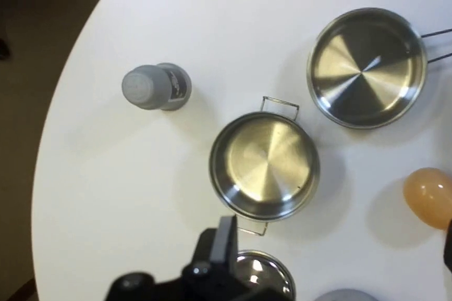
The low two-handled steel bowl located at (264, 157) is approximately ten centimetres in width.
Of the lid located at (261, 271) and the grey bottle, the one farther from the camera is the lid.
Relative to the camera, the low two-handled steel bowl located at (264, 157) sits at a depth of thirty-five centimetres.
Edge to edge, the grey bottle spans four centimetres.
